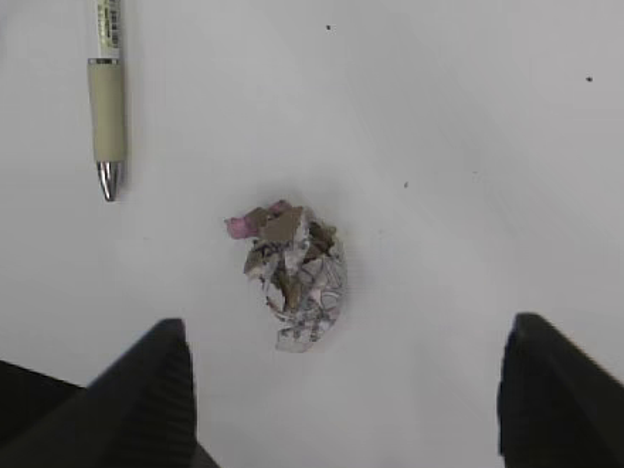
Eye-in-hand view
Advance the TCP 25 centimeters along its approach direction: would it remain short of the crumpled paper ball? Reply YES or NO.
NO
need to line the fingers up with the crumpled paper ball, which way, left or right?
Left, judging by the image.
